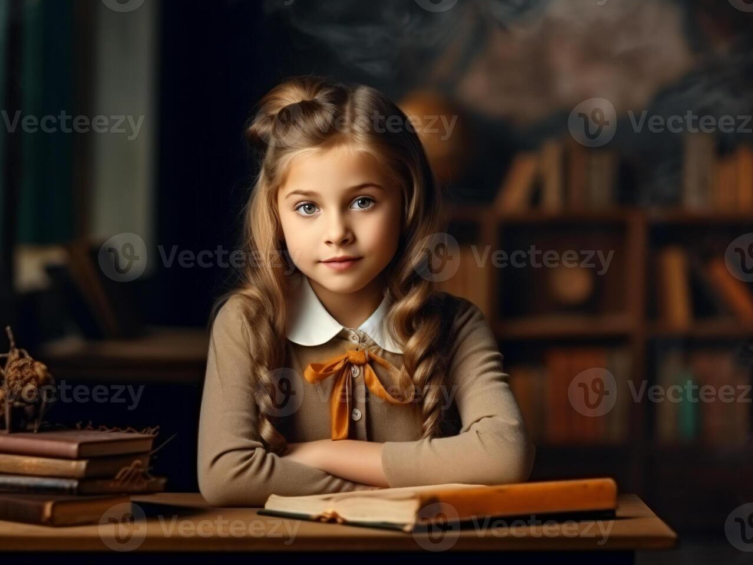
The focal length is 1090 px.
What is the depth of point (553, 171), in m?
4.734
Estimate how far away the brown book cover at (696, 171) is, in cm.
474.2
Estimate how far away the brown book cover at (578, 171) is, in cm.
475.0
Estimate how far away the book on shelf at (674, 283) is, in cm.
473.0
